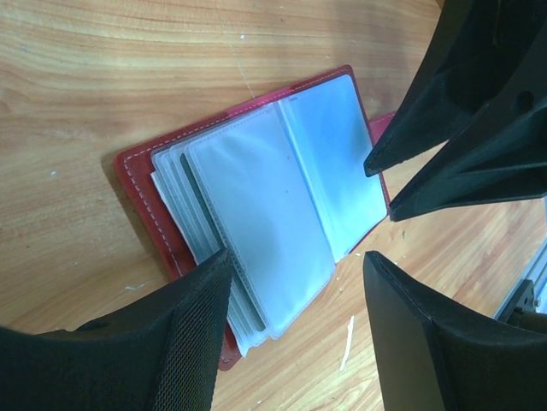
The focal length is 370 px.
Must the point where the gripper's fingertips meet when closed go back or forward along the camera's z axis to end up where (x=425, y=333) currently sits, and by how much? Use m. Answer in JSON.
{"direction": "back", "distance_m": 0.075}

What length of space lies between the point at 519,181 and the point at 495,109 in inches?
2.14

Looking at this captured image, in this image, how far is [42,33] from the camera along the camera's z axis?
128 millimetres

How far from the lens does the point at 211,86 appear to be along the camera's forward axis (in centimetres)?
17.0

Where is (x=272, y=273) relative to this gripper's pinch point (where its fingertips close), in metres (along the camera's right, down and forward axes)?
(-0.011, 0.012, 0.024)

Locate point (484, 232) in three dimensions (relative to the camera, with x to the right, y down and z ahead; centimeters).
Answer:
(23.6, 3.0, 39.5)

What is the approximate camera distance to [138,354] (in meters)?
0.063

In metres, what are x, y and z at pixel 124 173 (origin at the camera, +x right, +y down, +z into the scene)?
(-0.054, -0.012, 0.139)

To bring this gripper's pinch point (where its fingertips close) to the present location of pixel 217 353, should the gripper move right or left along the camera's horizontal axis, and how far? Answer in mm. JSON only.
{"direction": "left", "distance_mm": 29}

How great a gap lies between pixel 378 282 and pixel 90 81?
0.404 feet

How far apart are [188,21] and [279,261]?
0.373 ft

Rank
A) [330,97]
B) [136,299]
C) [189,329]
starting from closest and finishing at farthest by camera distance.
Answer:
[189,329] < [136,299] < [330,97]

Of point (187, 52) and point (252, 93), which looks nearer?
point (187, 52)

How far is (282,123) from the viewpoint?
184 mm

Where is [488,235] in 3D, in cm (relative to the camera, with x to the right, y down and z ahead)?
(24.6, 3.5, 40.3)

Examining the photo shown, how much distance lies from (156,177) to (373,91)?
17.4cm

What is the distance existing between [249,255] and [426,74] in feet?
0.406

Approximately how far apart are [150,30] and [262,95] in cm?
5.7

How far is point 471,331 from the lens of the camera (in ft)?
0.215

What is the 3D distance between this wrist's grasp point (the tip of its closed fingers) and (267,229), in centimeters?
2.8

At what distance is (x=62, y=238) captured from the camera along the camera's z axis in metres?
0.131

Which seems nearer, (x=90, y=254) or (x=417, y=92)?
(x=90, y=254)

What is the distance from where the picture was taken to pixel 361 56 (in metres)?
0.246

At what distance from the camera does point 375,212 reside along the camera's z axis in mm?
235

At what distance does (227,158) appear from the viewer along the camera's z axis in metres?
0.159

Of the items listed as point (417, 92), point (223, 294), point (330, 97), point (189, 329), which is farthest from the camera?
point (330, 97)

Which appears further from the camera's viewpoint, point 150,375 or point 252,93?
point 252,93
